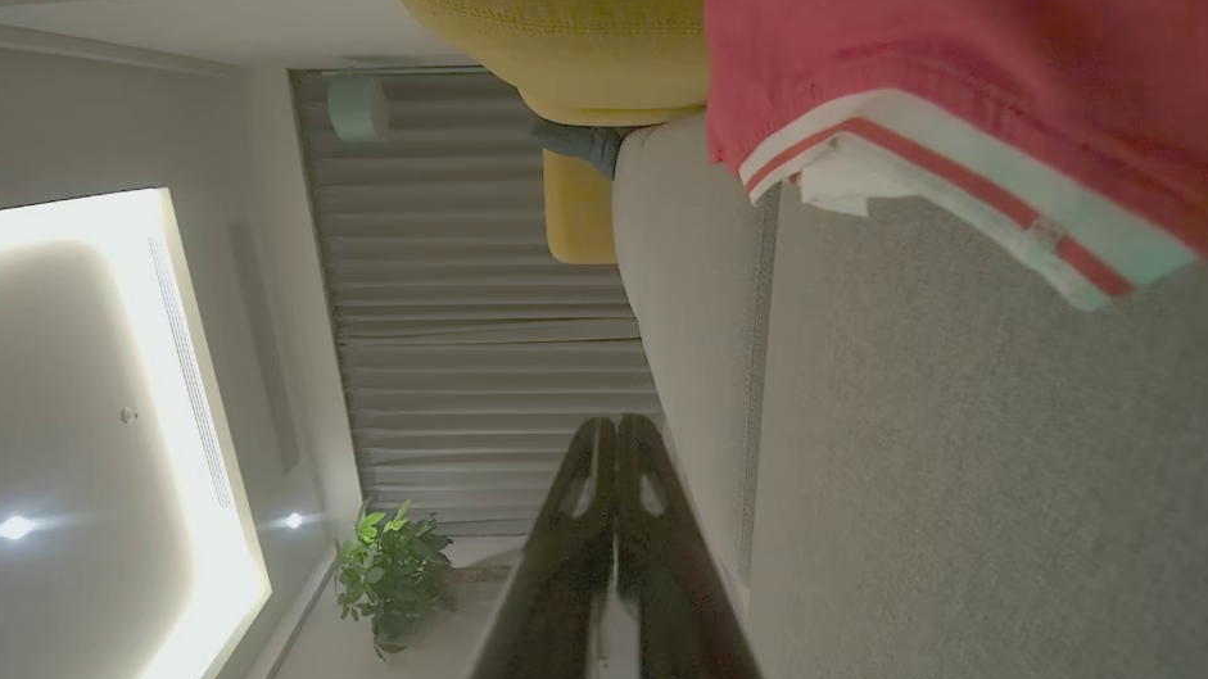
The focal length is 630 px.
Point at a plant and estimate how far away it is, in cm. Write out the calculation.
Location: (392, 571)
Opposite edges: (340, 610), (439, 531)
Span in the image = √((439 - 340)² + (610 - 531)²) = 127 px
Real span ≈ 74.4 cm
Distance = focal length × real span / span in the image = 630 × 74.4 / 127 = 369.1 cm
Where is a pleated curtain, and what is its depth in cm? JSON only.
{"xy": [482, 361], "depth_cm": 396.5}
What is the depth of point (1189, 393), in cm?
12.4
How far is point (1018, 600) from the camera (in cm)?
17.2
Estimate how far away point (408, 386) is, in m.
4.016
